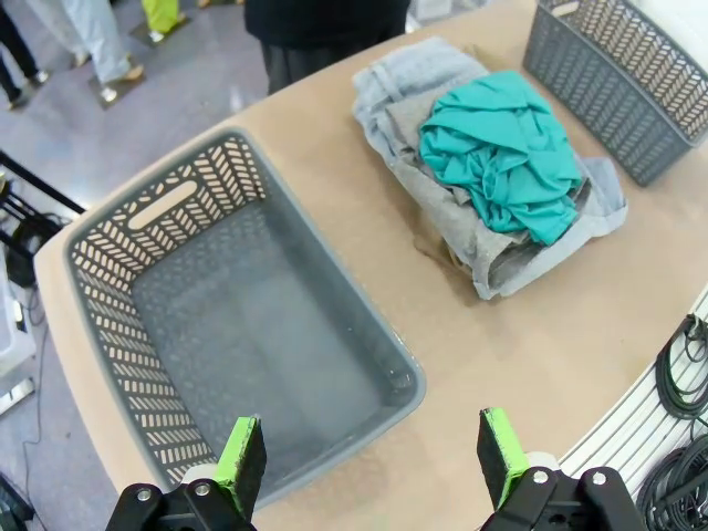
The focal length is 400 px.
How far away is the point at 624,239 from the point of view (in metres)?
0.456

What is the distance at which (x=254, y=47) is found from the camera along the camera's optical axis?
1.565 metres

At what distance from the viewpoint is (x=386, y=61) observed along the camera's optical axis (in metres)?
0.435

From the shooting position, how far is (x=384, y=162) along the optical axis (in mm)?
480

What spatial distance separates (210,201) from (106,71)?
155.2 centimetres

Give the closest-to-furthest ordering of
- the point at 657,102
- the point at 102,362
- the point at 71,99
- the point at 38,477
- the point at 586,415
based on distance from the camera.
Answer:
the point at 102,362 < the point at 586,415 < the point at 657,102 < the point at 38,477 < the point at 71,99

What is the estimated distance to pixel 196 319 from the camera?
0.415 m

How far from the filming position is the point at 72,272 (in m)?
0.304

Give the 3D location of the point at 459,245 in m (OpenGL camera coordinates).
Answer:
(0.107, 0.026, -0.388)

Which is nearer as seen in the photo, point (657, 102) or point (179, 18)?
point (657, 102)

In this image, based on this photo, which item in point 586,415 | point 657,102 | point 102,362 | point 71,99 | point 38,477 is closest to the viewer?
point 102,362

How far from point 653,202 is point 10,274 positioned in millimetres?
1897

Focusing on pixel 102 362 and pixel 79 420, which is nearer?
pixel 102 362

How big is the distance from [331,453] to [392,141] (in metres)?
0.325

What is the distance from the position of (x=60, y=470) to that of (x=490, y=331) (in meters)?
1.553

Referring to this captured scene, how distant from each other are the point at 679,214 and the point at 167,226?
2.339 feet

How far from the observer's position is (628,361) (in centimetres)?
40.7

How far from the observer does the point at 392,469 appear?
0.375 meters

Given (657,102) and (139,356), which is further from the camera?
(657,102)

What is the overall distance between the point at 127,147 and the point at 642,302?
170.6 cm

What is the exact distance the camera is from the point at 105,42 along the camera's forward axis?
1.247 m

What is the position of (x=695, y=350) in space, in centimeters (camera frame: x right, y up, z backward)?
(63.8, -14.6, -53.7)

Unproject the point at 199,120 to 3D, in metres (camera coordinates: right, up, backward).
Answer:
(-0.598, 0.597, -1.437)
